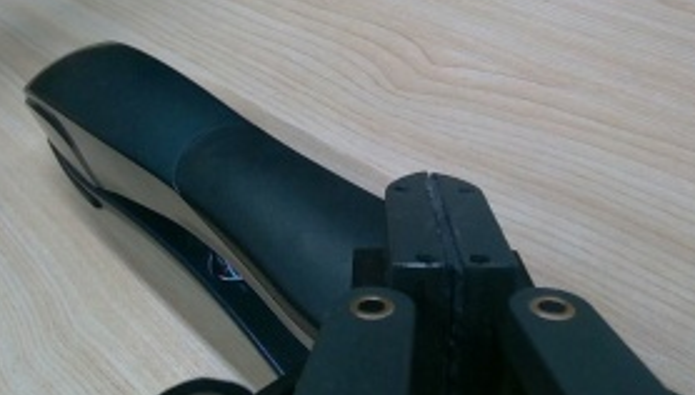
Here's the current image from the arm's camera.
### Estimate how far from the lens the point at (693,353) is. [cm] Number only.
16.2

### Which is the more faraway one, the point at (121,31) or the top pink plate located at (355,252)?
Not in the image

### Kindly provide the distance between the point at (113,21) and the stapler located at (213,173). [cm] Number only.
23.7

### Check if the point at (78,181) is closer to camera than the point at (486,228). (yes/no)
No

